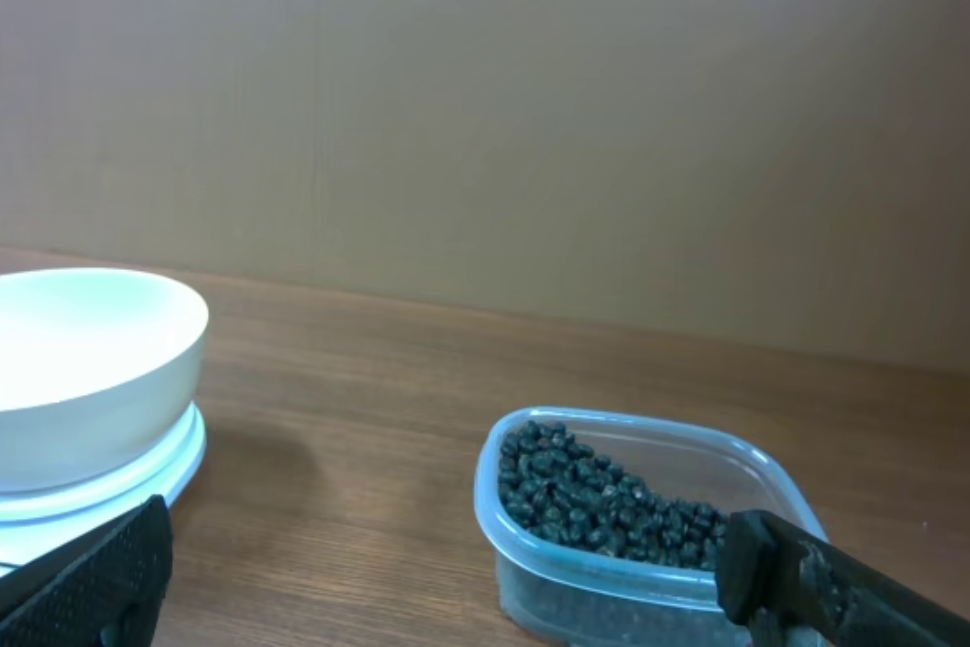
remaining gripper advance to the white bowl near x=44, y=360 - 25.0 centimeters.
lateral correction for the white bowl near x=44, y=360 - Left.
